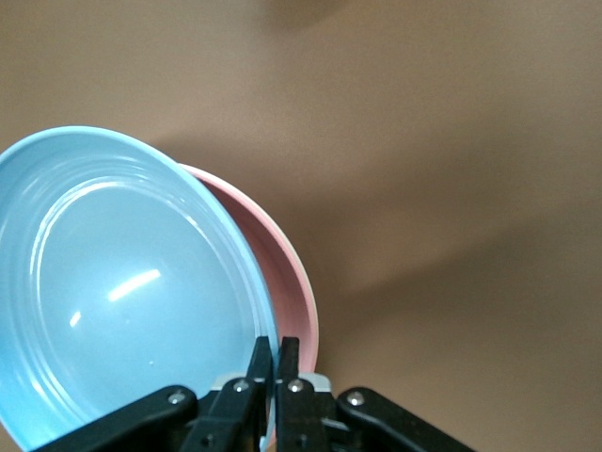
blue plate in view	Yes
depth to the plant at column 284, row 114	Not in view
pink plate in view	Yes
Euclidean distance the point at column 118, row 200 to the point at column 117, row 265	3.0 cm
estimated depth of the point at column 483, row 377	22.2 cm
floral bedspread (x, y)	No floral bedspread in view
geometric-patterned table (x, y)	No geometric-patterned table visible
